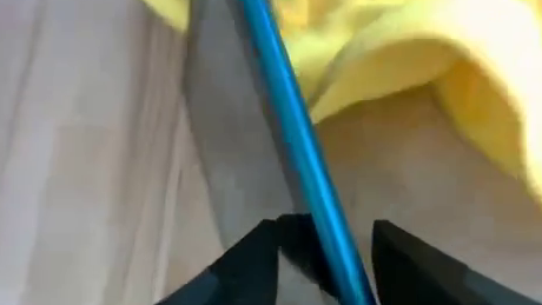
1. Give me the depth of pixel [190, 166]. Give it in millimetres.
206 mm
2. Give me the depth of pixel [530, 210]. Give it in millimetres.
145 mm
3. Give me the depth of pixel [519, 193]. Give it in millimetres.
148 mm
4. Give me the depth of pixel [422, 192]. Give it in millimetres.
161 mm
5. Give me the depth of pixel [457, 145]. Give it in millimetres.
161 mm
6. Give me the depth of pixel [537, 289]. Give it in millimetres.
137 mm
